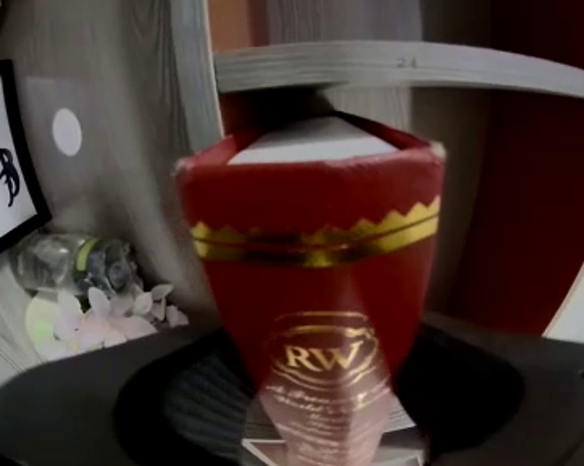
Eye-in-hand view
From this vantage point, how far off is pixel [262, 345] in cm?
Looks like 6.7 cm.
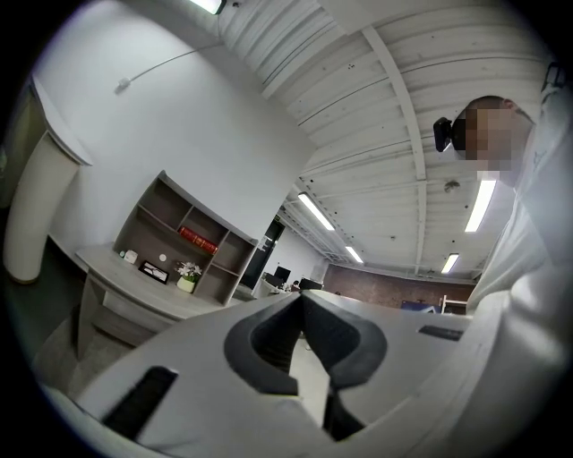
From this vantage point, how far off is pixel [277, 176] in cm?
Looks like 139.0 cm.
